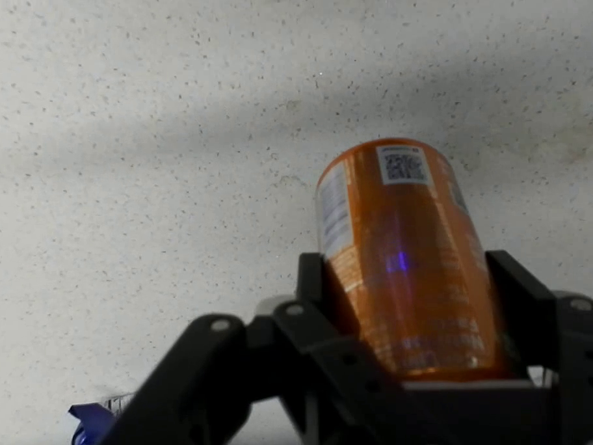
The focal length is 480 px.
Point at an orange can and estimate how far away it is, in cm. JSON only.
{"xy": [415, 298], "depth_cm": 12.4}
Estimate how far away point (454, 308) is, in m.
0.123
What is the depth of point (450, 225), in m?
0.145
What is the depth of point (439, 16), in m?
0.323
